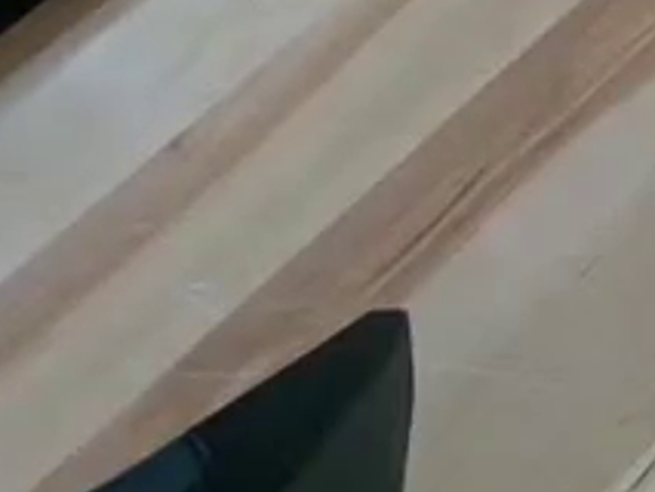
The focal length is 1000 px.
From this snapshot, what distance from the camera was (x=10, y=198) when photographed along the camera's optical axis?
0.275 meters

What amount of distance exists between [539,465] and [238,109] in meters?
0.119

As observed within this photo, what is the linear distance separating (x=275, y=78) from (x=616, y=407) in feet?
0.401

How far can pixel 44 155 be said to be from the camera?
0.277 m

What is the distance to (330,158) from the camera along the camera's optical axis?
259 mm

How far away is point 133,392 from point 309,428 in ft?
0.596

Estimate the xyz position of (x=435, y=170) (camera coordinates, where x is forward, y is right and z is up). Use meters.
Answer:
(0.252, 0.028, 0.019)

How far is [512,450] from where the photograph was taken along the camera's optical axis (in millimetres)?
229

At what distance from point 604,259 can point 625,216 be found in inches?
0.48

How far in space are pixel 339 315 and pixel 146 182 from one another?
0.063 metres

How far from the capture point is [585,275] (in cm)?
23.5

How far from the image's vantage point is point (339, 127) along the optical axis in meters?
0.261

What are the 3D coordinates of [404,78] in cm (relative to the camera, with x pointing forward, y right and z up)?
(26.0, 2.1, 4.4)

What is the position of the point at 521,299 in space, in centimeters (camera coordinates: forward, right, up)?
(23.8, 4.7, -1.3)

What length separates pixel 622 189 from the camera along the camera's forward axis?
23.9 centimetres

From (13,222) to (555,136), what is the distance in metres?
0.139

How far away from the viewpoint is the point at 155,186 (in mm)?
267

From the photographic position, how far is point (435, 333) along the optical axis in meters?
0.240
